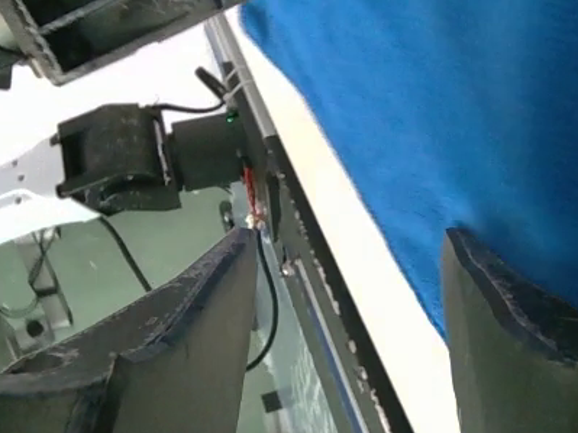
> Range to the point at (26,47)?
0.289 m
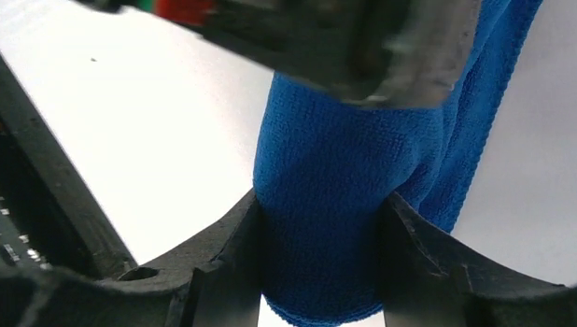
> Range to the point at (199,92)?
0.167 m
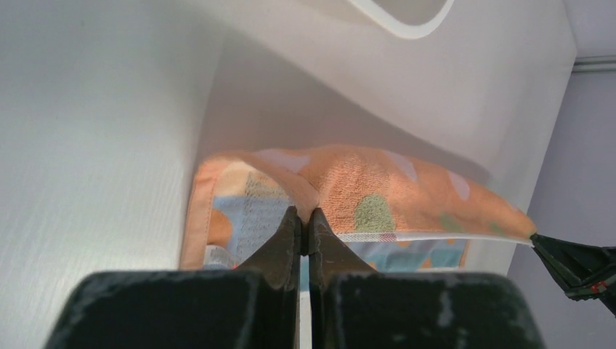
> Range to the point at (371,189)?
0.197 m
